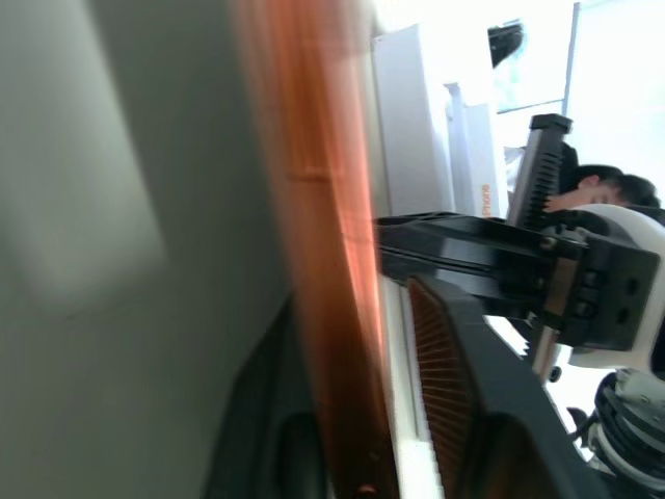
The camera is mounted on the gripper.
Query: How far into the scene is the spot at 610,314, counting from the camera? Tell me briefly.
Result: Roughly 13.3 centimetres.
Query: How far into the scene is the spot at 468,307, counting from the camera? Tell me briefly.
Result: Roughly 7.6 centimetres.
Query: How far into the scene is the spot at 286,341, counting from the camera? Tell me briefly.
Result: Roughly 6.8 centimetres.
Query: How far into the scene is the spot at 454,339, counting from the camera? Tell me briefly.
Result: Roughly 6.8 centimetres.
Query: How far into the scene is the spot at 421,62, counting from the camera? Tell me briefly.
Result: Roughly 16.8 centimetres.
